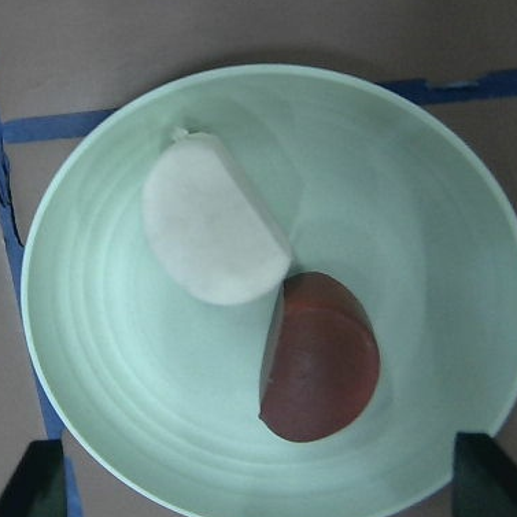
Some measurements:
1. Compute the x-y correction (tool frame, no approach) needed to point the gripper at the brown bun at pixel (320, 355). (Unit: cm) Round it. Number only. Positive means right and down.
(3, 0)
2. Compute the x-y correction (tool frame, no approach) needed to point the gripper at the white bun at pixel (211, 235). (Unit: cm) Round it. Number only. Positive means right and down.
(-1, -5)
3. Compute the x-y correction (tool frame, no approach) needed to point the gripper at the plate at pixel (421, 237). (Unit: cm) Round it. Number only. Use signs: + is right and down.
(7, -4)
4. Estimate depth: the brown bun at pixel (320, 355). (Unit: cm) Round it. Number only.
23
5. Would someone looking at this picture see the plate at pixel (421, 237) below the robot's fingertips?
no
